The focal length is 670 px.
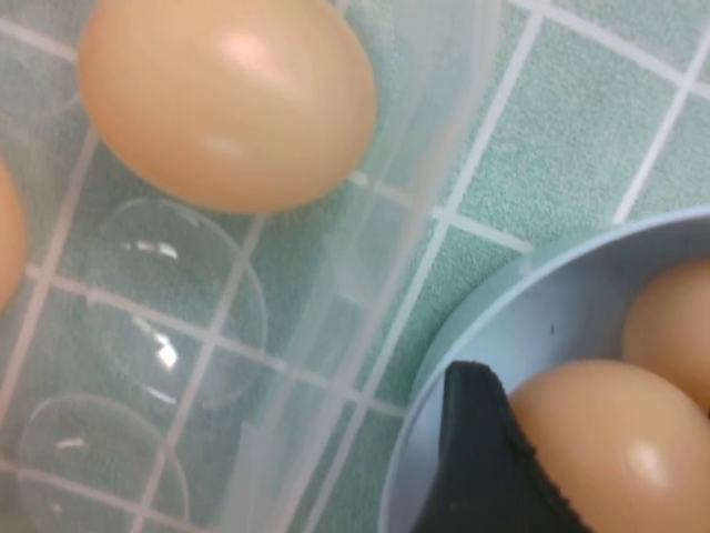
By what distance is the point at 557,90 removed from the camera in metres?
0.144

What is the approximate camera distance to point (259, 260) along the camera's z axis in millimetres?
145

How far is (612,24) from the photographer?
14.2 centimetres

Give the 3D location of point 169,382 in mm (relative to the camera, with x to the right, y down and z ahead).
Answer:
(-40, 24, 150)

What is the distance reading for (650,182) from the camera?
149 mm

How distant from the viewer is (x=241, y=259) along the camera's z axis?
0.475 ft

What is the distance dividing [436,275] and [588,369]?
4.9 centimetres

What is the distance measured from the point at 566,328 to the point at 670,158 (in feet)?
0.149

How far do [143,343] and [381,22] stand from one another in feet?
0.277

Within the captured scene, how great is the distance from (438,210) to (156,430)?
80 millimetres

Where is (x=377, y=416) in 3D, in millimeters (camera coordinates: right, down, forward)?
(7, 33, 158)

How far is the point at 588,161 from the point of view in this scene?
0.147 meters

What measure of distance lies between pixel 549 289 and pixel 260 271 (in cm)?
6.0

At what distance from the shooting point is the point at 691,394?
0.114m

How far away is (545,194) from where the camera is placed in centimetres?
14.9

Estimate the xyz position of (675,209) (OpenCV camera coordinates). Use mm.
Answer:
(73, -15, 150)

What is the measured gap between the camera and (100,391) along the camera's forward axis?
5.91 inches

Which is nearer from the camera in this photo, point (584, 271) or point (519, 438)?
point (519, 438)

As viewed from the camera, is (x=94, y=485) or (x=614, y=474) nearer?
(x=614, y=474)

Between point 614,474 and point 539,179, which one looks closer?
point 614,474

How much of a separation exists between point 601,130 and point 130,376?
0.381 ft
